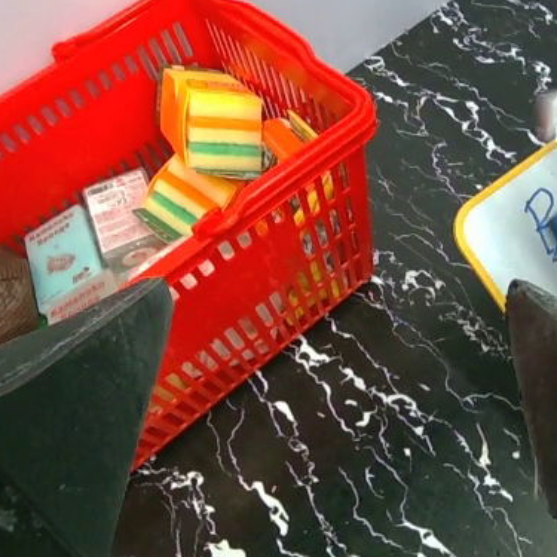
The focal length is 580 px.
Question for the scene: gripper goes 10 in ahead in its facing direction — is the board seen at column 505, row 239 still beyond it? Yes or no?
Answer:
no
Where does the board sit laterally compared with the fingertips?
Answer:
From here, 4.7 in to the right.
